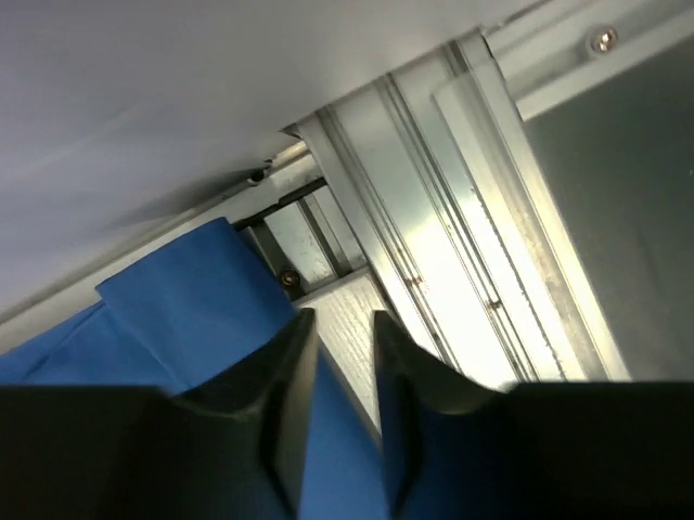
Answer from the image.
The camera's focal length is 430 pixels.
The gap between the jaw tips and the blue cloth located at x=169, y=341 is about 113 mm.
